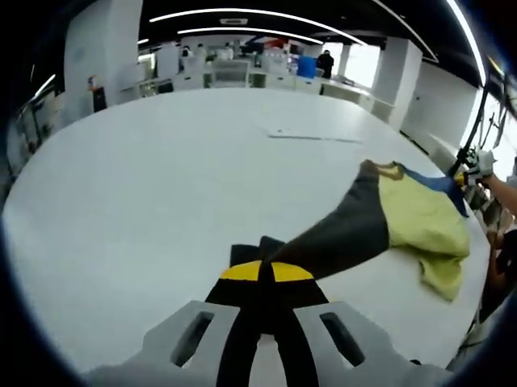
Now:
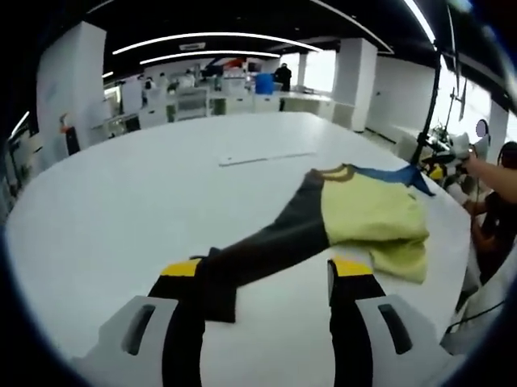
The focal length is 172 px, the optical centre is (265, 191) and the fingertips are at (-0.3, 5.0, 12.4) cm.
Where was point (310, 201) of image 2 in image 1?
[369, 195]
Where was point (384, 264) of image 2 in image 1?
[431, 277]
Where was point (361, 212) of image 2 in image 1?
[415, 217]
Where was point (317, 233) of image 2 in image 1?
[380, 231]
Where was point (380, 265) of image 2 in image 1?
[427, 278]
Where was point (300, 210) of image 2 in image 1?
[360, 202]
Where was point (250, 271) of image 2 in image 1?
[316, 268]
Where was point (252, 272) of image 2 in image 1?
[317, 270]
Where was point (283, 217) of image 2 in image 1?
[345, 206]
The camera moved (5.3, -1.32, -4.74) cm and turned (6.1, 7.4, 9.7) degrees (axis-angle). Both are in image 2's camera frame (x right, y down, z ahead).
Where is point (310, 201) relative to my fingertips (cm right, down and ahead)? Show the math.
In image 1: (369, 195)
Lens distortion: too large to triangulate
Depth ≈ 30.2 cm
Right of the camera ≈ 8.1 cm
Down from the camera ≈ 1.8 cm
Offset = (right, down, depth) − fingertips = (8.1, 1.8, 30.2) − (-0.3, 5.0, 12.4) = (8.4, -3.2, 17.8) cm
Is that point where the fingertips would close? no
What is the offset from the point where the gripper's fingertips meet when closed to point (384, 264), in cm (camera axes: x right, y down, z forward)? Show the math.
In image 1: (431, 277)
Lens distortion: too large to triangulate
Depth ≈ 18.9 cm
Right of the camera ≈ 17.4 cm
Down from the camera ≈ 10.7 cm
Offset = (right, down, depth) − fingertips = (17.4, 10.7, 18.9) − (-0.3, 5.0, 12.4) = (17.7, 5.7, 6.5) cm
Is that point where the fingertips would close? no
